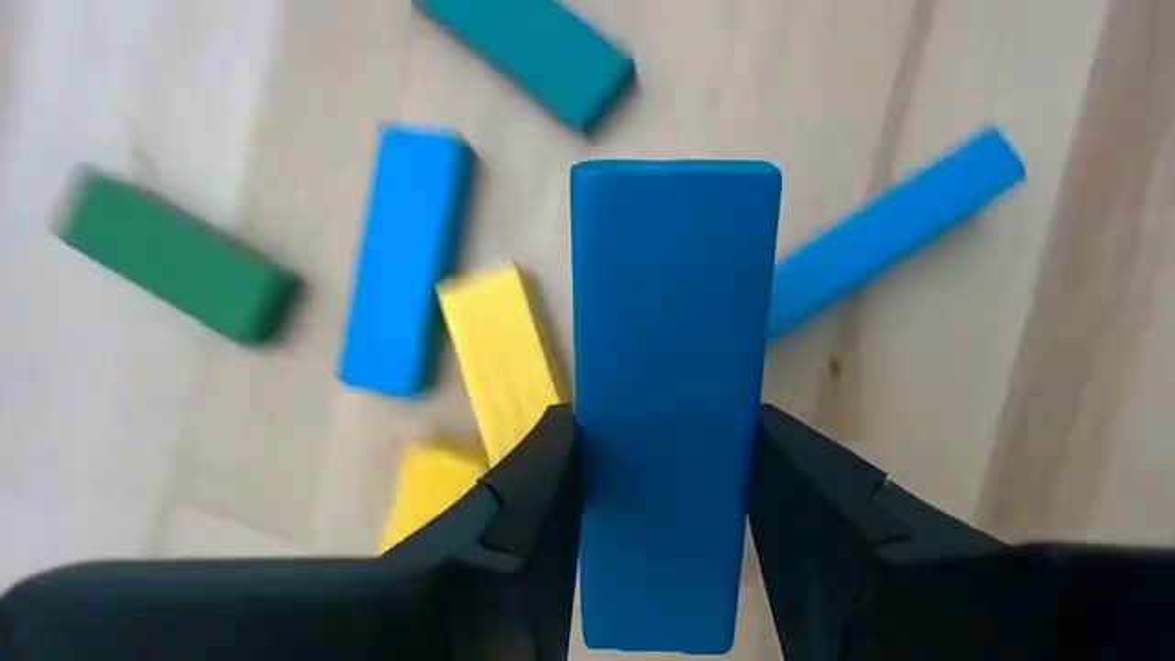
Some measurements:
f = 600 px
Putting the teal bar located at 529,54 and the green bar located at 175,281 in a lunchbox without changing their sideways order in the image, on which side does the teal bar located at 529,54 end up: left or right?
Answer:
right
If the arm drove the camera straight at either of the teal bar located at 529,54 or the long blue bar located at 671,441 at the same speed, which would leave less time to stop before impact?
Answer:
the long blue bar
First claim: the yellow block located at 500,358 is nearer the camera than the long blue bar located at 671,441. Second claim: the long blue bar located at 671,441 is nearer the camera than the yellow block located at 500,358. Which is false, the first claim or the second claim?
Answer:
the first claim
With only leftward moves allowed in the camera's view, which of the long blue bar located at 671,441 or the green bar located at 175,281 should be moved to close the gap between them?
Answer:
the long blue bar
Filling the blank in 'the long blue bar located at 671,441 is to the ___ of the blue block located at 406,257', which word makes it true, left or right?
Answer:
right
